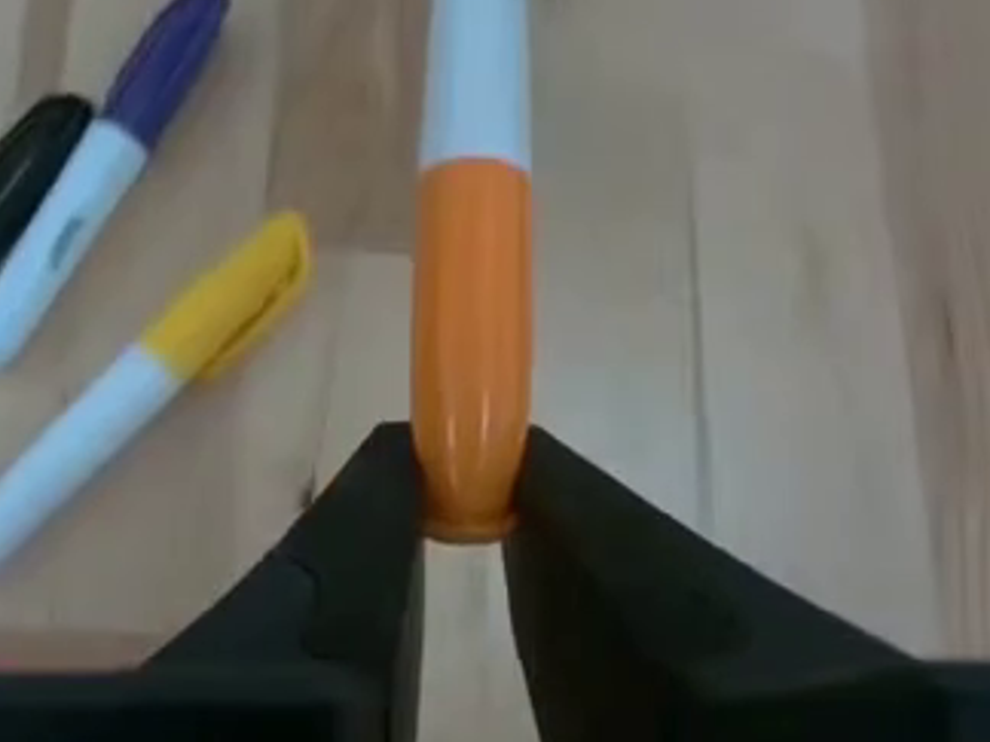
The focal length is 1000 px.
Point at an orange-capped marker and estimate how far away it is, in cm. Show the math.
Location: (472, 251)
Opposite edges: (420, 184), (527, 184)
Apparent span = 527 - 420 = 107 px
Physical span ≈ 1.1 cm
Depth = focal length × physical span / apparent span = 1000 × 1.1 / 107 = 10.3 cm
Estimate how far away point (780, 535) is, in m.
0.19
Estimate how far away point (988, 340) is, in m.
0.21
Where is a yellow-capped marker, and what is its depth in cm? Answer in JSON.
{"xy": [233, 300], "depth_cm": 18.1}
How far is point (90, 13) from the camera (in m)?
0.21
